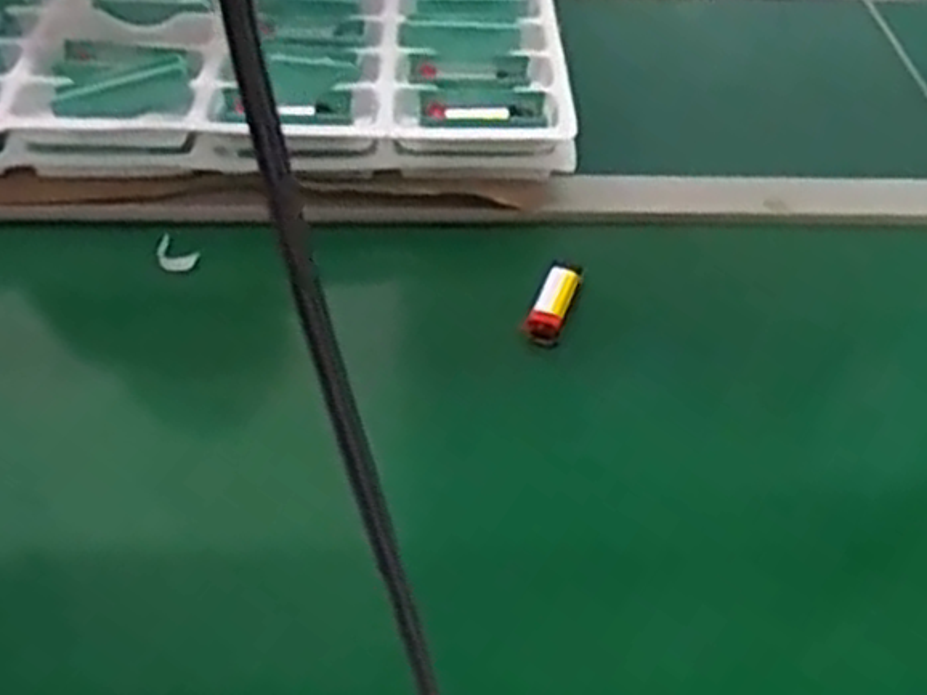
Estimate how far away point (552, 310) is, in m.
0.626
